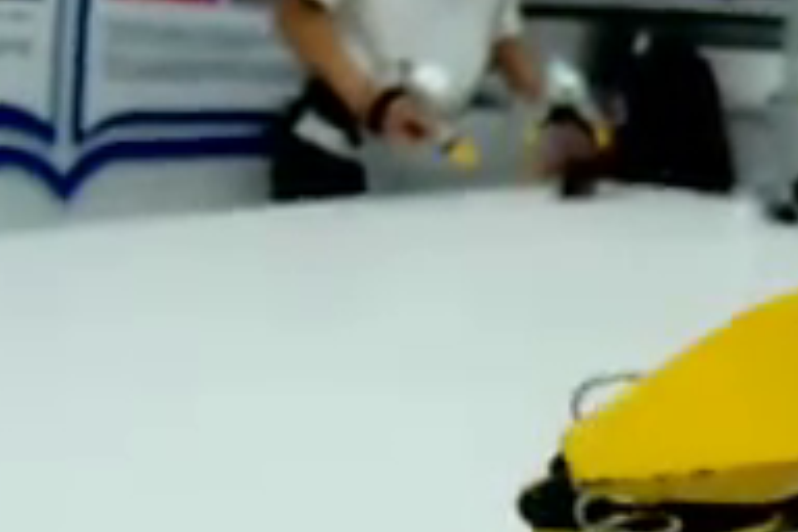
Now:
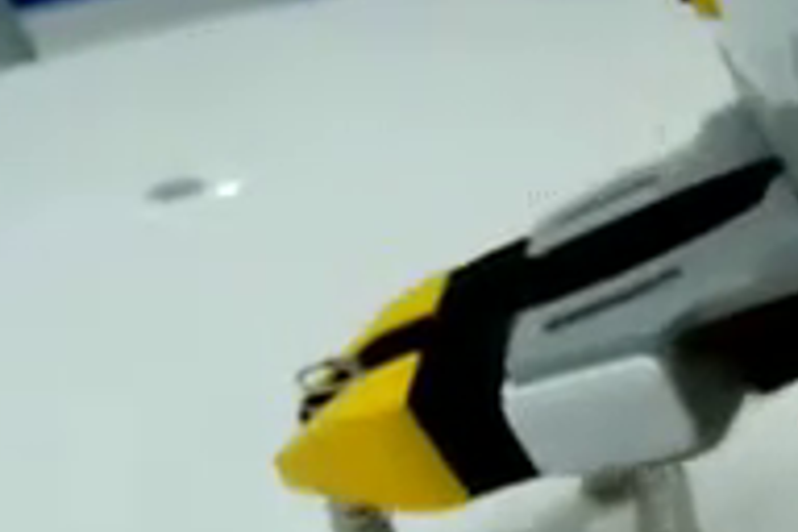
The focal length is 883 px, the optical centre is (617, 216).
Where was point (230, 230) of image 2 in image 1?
out of view
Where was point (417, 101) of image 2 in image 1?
[149, 366]
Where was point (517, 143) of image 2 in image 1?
[243, 423]
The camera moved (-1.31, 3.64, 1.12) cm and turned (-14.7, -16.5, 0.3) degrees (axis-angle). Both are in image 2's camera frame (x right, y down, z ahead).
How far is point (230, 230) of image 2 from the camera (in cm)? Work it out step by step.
In image 1: out of view, so can't triangulate
Depth ≈ 43.5 cm
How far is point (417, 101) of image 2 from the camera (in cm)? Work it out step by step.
In image 1: (149, 366)
Lens distortion: too large to triangulate
Depth ≈ 64.4 cm
